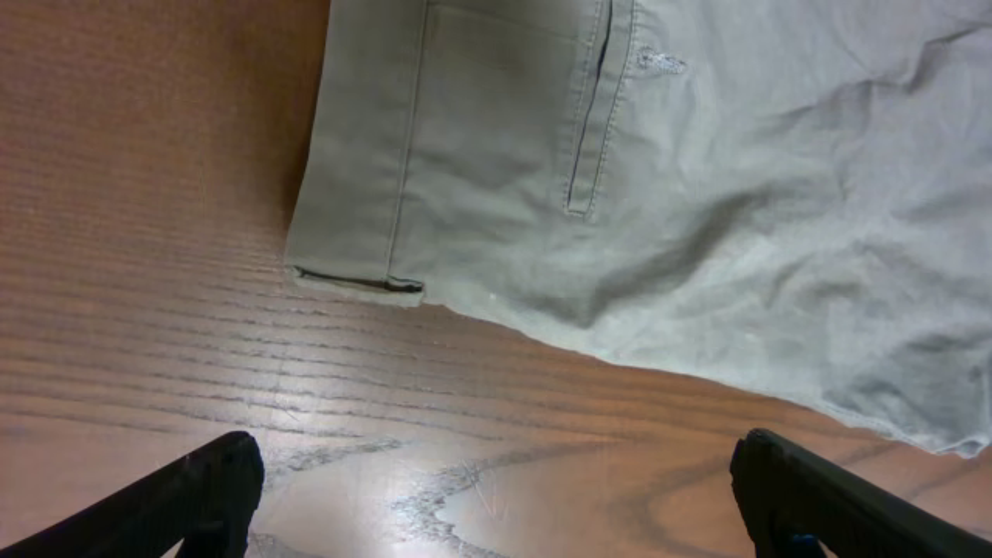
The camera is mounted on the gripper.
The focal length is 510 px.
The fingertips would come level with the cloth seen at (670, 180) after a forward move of 0.160 metres.
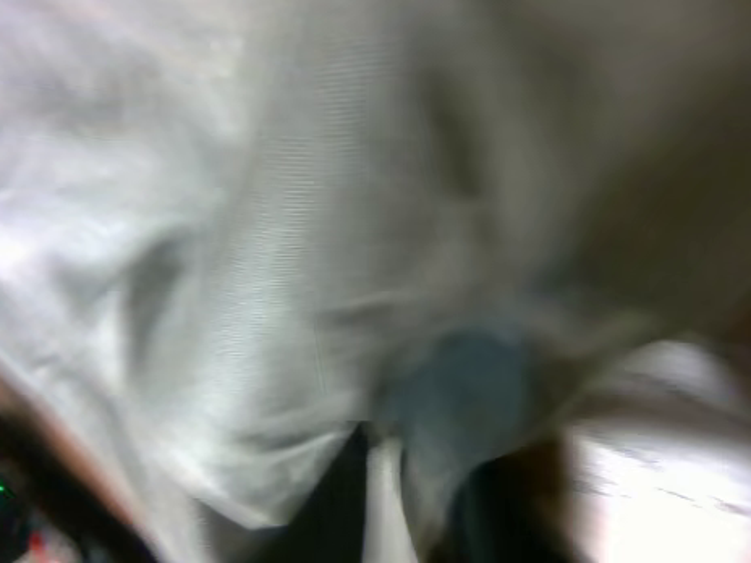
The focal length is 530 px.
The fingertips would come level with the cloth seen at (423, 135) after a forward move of 0.022 metres.
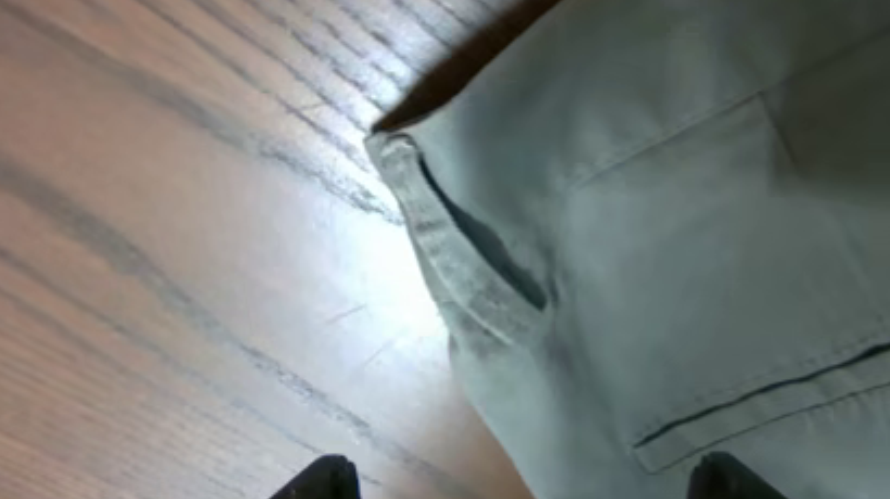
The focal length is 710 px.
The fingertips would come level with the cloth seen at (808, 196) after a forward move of 0.067 metres.
